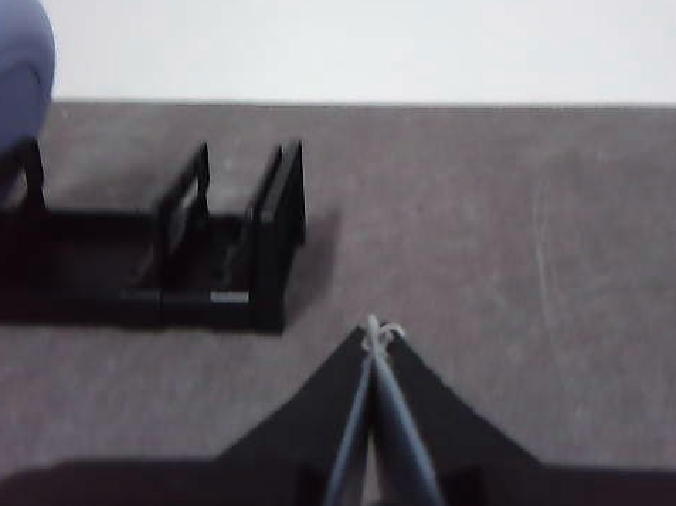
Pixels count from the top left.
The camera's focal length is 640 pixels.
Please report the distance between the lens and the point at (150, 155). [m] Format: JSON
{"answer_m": 0.621}
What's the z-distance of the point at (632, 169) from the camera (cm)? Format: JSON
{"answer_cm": 57.8}
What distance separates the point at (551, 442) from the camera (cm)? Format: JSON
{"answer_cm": 30.1}
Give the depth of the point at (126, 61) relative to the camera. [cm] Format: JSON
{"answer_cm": 75.7}
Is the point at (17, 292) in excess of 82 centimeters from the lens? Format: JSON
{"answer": false}
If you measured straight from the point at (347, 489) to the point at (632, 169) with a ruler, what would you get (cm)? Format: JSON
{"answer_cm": 56.4}
